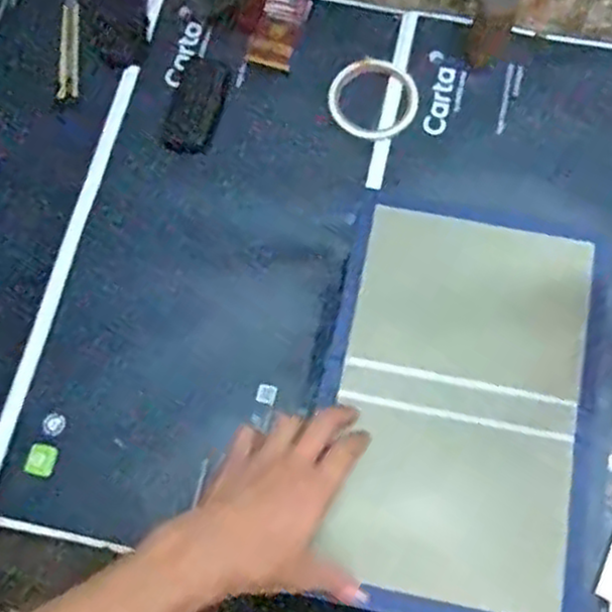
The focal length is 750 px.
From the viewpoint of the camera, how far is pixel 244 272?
802mm

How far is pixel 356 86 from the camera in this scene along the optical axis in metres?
0.815

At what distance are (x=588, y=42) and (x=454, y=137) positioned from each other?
205 millimetres

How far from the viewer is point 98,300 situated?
2.527 feet

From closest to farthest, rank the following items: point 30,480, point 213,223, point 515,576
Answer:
point 515,576 → point 30,480 → point 213,223

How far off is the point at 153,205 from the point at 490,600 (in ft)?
1.655

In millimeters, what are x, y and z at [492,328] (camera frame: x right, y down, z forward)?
(142, 17, 565)

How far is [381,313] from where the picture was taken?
580 mm

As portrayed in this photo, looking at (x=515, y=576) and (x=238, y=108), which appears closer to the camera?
(x=515, y=576)

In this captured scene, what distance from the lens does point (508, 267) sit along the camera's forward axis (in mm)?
554

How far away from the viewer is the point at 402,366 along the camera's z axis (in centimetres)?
58.3

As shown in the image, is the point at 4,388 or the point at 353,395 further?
the point at 4,388

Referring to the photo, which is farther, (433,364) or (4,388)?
(4,388)

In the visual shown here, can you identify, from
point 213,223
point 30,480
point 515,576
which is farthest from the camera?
point 213,223

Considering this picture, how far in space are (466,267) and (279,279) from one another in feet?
0.954

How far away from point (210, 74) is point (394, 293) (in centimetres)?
40.6

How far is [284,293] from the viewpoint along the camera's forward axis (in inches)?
31.69

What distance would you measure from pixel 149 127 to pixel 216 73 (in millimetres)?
98

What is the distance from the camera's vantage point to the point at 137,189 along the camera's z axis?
2.642 feet

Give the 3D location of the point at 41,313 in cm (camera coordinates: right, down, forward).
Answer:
(-26.1, 0.6, 75.4)

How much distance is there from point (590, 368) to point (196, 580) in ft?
1.163

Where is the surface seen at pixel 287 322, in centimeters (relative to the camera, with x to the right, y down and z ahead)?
(-1.9, 1.6, 80.3)

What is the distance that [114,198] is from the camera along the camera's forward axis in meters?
0.799
